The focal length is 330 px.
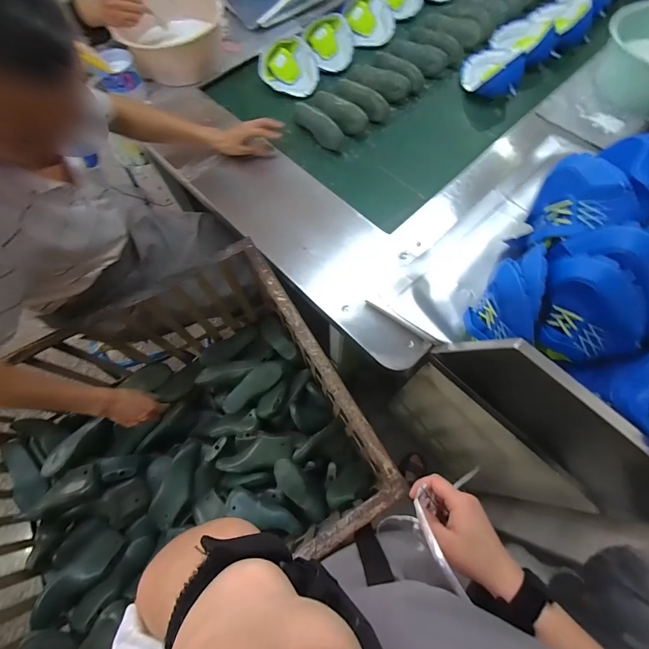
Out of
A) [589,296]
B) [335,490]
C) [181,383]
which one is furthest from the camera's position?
[181,383]

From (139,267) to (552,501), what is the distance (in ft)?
3.498

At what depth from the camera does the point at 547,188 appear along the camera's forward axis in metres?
0.573

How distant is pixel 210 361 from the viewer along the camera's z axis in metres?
1.057

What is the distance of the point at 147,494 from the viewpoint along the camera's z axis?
0.877 meters

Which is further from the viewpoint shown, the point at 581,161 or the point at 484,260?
the point at 484,260

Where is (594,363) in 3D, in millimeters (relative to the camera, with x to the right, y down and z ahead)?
(418, 60, 514)

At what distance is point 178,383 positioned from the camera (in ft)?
3.324

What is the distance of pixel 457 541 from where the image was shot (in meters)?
0.348

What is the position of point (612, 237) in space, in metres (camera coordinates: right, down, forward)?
(0.393, -0.119, 0.453)

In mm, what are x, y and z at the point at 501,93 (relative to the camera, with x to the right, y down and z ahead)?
(509, -661, 953)

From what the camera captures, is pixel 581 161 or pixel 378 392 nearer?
pixel 581 161

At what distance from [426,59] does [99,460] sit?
4.871ft

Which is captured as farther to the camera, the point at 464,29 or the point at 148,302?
the point at 464,29

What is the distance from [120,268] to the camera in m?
0.790

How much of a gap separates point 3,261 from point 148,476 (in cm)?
61.7

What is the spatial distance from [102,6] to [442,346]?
1.221m

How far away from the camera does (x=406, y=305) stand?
69.8 centimetres

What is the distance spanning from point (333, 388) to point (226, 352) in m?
0.541

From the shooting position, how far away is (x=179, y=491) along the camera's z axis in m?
0.869

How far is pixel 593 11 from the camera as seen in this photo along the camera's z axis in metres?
1.054

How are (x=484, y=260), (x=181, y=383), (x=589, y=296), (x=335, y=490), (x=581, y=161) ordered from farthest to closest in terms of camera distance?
(x=181, y=383)
(x=335, y=490)
(x=484, y=260)
(x=581, y=161)
(x=589, y=296)

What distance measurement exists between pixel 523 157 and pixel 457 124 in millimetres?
215
